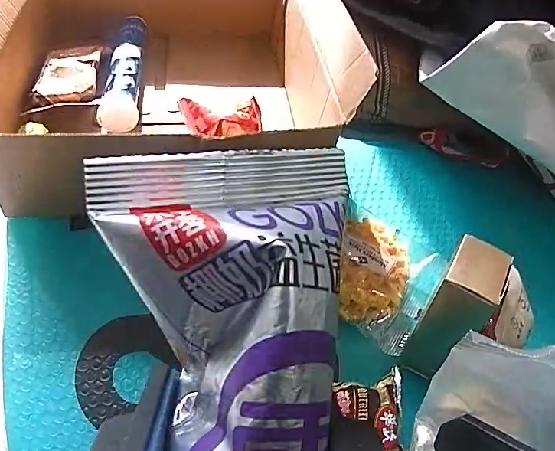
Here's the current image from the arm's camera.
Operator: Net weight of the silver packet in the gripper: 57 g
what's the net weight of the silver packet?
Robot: 57 g
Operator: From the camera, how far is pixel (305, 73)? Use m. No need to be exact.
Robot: 0.37 m
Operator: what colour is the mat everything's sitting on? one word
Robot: Teal
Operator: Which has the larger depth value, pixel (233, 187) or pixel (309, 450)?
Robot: pixel (233, 187)
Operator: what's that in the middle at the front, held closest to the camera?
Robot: It's a shiny silver snack packet with purple and red printing.
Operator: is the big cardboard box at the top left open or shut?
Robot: It's open, with the inside visible.
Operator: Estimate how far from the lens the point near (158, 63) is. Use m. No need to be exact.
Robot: 0.42 m
